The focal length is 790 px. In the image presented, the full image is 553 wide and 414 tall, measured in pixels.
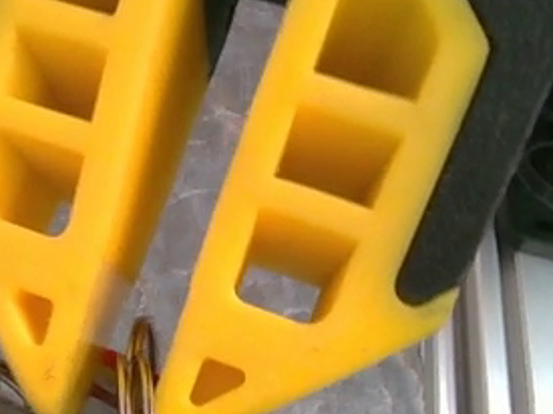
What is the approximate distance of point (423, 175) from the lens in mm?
80

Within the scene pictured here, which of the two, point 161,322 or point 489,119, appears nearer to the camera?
point 489,119

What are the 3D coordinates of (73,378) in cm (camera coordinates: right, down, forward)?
(-2.3, 1.9, 8.6)

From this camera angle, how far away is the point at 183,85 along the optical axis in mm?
101

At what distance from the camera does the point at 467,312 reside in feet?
1.141

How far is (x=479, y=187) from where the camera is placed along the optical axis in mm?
80

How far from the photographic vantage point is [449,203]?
80 millimetres

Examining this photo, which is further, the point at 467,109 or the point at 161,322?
the point at 161,322

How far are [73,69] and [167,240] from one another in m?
0.238

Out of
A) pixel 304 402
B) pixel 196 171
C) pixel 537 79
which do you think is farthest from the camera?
pixel 196 171

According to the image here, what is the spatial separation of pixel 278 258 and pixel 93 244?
22mm

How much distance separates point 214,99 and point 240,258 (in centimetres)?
29.8

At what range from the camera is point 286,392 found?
8.5 cm

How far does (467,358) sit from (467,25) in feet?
0.896

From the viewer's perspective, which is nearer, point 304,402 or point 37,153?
point 37,153

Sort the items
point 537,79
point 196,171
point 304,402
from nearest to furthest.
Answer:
point 537,79
point 304,402
point 196,171

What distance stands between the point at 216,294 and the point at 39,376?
0.023 meters

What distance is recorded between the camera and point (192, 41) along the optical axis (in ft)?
0.328

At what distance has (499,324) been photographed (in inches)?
13.70

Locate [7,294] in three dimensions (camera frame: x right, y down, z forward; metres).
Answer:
(-0.030, 0.010, 0.085)

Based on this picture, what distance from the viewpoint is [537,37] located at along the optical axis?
0.256 feet

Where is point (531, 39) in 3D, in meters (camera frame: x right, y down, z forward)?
(0.023, -0.015, 0.078)
